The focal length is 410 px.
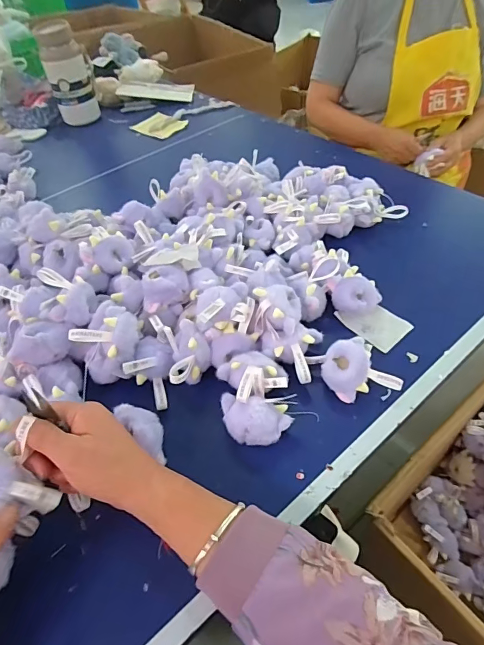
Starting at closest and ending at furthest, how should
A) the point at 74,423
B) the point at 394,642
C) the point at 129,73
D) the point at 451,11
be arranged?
the point at 394,642, the point at 74,423, the point at 451,11, the point at 129,73

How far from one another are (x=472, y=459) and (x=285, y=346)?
620 millimetres

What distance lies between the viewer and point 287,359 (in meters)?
0.47

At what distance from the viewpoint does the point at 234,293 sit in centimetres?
49.2

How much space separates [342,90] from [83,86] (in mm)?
624

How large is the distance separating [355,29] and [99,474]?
3.416 ft

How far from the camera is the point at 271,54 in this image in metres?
1.41

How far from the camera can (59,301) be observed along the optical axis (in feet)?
1.63

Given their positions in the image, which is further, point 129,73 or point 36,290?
point 129,73

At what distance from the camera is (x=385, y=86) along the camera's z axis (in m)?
0.93

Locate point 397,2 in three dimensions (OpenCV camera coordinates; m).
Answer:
(0.320, -0.660, 0.856)

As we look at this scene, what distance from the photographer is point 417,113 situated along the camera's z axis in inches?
35.60

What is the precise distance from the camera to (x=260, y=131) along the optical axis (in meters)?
1.00

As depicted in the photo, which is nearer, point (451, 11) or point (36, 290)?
point (36, 290)

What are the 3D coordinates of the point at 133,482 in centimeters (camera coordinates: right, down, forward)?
(-8.9, 13.1, 34.1)

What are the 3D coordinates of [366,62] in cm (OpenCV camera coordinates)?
(28.2, -58.7, 93.8)

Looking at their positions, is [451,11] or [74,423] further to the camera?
[451,11]

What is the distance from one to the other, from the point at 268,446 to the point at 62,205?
0.67 metres

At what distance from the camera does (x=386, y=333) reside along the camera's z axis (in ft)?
1.71

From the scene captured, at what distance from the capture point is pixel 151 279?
499mm

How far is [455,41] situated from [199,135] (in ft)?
1.88

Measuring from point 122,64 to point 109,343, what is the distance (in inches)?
41.42

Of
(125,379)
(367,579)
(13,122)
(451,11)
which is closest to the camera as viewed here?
(367,579)
